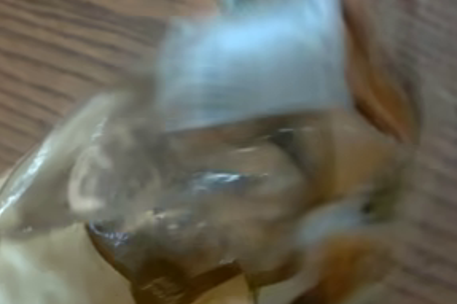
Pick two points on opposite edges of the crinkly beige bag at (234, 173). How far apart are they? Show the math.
Physical size ~ 13.4 cm
Edges: (126, 79), (373, 295)
Size in pixels = sqrt((373 - 126)**2 + (295 - 79)**2) = 328 px
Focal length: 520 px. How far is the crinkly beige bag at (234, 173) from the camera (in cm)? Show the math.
Depth = focal length * physical size / size in pixels = 520 * 13.4 / 328 = 21.2 cm
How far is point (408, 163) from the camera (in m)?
0.204
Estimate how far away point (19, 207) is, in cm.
21.6
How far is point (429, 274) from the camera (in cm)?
20.4
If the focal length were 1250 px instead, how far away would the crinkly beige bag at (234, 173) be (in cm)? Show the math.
Depth = focal length * physical size / size in pixels = 1250 * 13.4 / 328 = 51.1 cm
